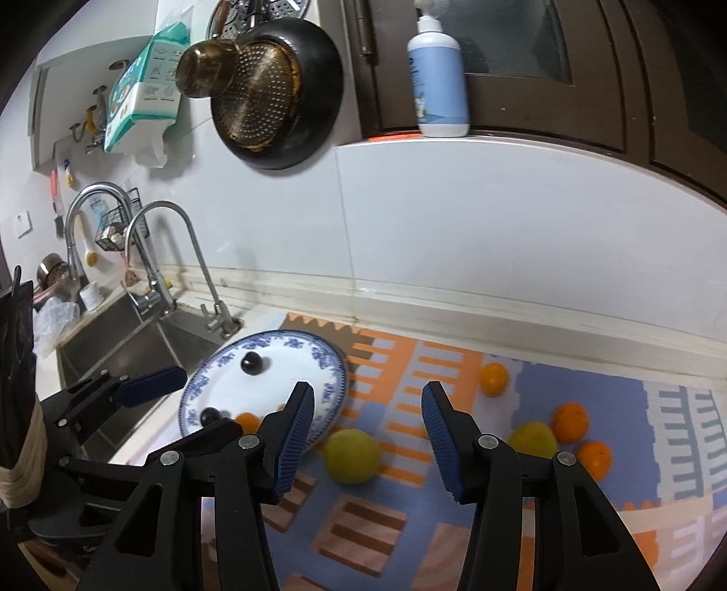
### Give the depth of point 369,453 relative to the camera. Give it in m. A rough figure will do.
0.20 metres

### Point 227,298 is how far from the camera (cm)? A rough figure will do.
54 centimetres

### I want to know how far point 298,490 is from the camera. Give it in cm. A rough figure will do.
21 centimetres

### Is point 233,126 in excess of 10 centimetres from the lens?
yep

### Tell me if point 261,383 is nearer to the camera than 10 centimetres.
nope

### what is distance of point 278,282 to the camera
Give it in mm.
467 millimetres

